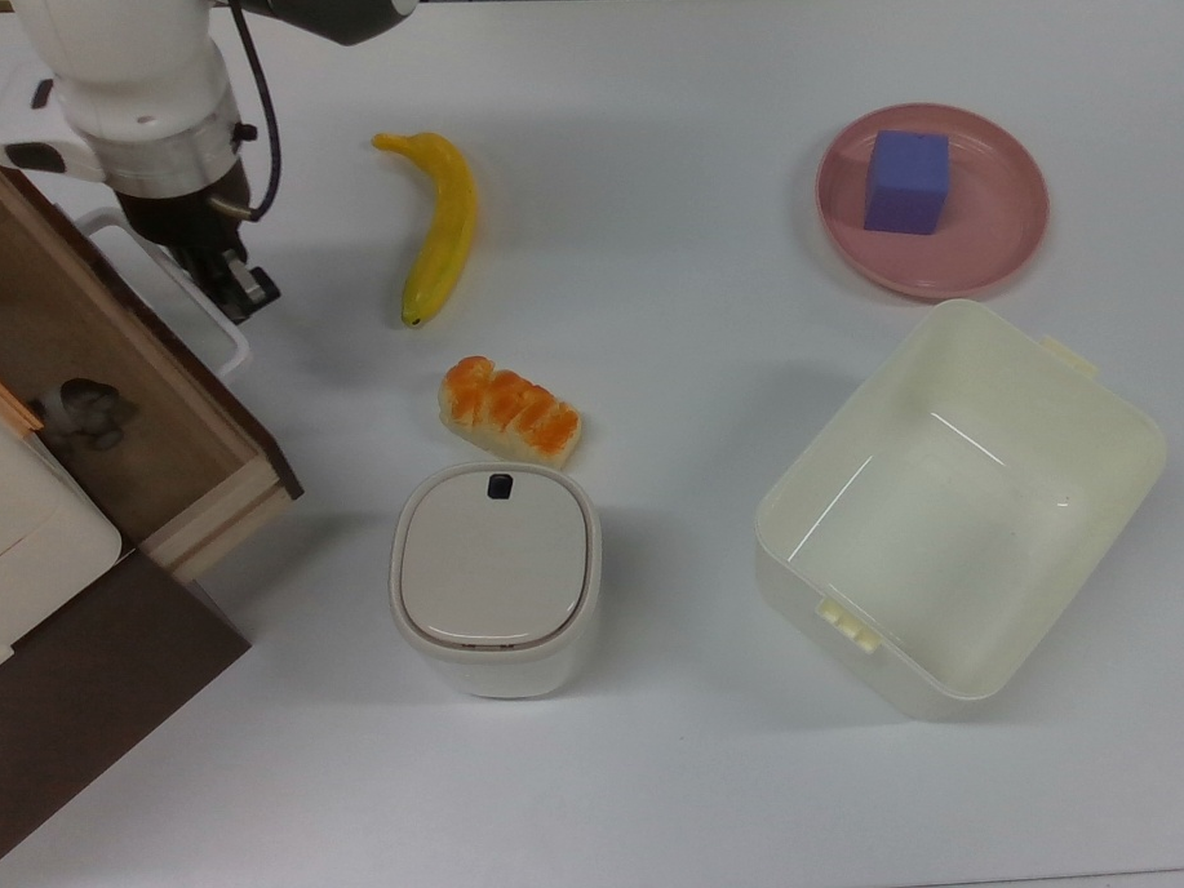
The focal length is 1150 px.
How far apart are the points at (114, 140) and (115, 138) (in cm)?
0.5
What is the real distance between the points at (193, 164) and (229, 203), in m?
0.056
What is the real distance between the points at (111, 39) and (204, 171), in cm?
10.6
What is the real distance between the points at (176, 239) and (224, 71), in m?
0.115
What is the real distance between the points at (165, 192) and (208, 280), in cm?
11.9
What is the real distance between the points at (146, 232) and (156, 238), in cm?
0.6
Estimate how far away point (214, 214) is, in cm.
67.9
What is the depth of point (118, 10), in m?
0.530
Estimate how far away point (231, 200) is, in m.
0.684
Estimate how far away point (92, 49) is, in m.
0.543
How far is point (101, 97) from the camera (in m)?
0.574
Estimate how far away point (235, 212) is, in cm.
69.4
